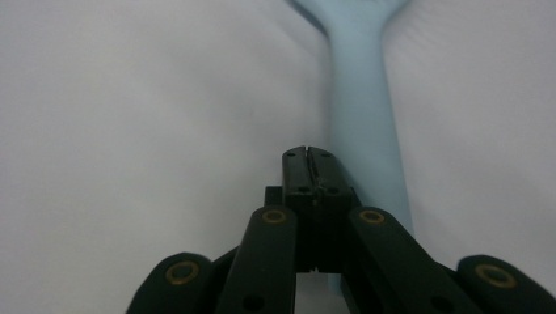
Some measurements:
1. What's the range from the camera to the surface at (59, 56)? A rough figure will do. Answer in a sentence.
The distance from the camera to the surface at (59, 56) comes out to 12 cm.
2. How much farther into the scene does the surface at (401, 72) lie than the surface at (289, 219)? A rough figure will do. Answer in a sentence.
The front-to-back separation from the surface at (289, 219) back to the surface at (401, 72) is 6 cm.
3. Tell me the distance from the camera to the surface at (185, 166). A rough figure will do. Answer in a sentence.
The depth of the surface at (185, 166) is 12 cm.
